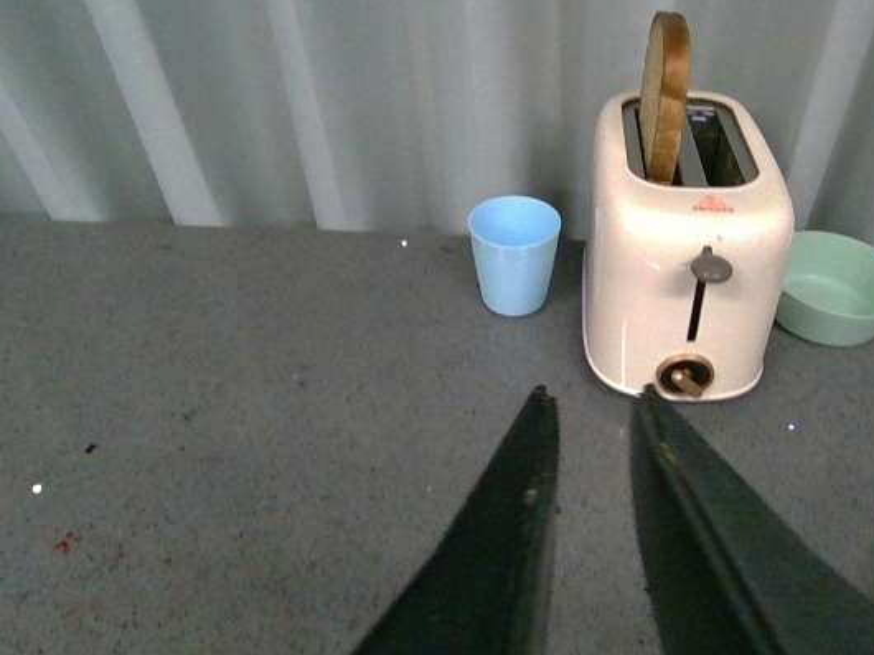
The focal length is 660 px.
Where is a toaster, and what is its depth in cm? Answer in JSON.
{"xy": [686, 256], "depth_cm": 40.8}
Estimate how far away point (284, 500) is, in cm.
42.4
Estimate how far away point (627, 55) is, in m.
0.568
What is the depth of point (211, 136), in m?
0.641
